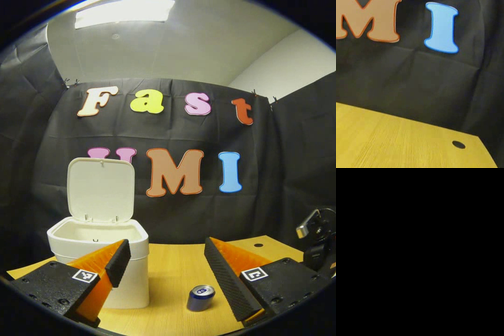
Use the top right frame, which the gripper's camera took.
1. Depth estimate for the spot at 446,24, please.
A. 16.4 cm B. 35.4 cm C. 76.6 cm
C. 76.6 cm
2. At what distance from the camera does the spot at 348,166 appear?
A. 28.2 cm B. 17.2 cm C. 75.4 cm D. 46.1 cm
A. 28.2 cm
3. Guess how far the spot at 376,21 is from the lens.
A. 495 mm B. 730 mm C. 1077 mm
B. 730 mm
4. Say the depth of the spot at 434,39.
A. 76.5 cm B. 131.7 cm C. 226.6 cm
A. 76.5 cm
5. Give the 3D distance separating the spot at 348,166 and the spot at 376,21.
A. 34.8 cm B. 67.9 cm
B. 67.9 cm
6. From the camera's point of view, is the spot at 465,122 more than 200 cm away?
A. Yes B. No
B. No
